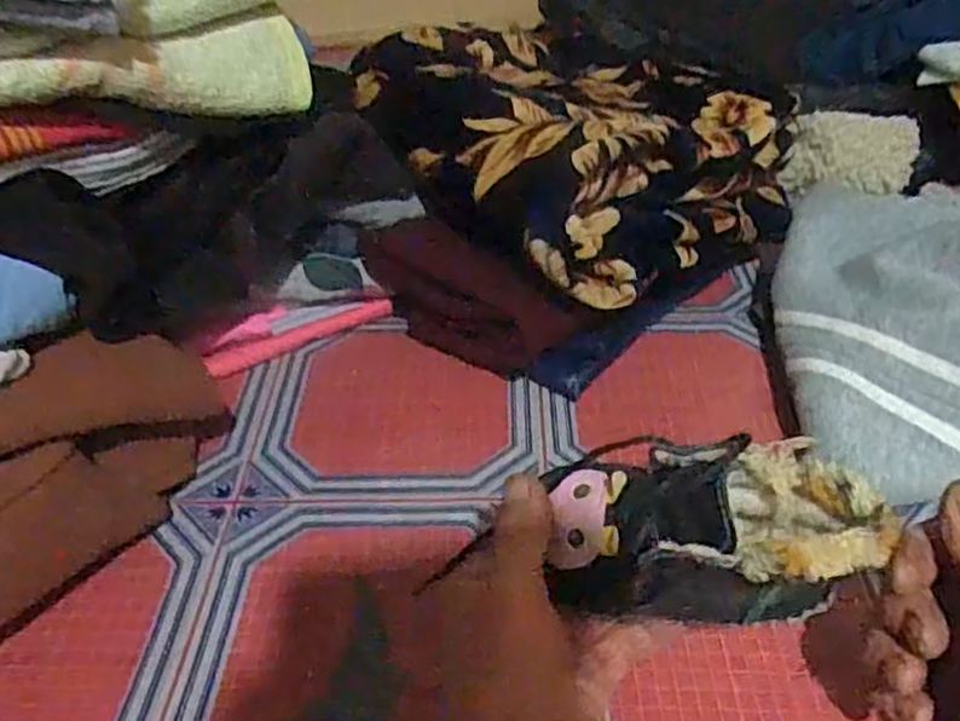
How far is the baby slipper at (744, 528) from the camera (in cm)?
30.2
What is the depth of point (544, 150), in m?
0.504
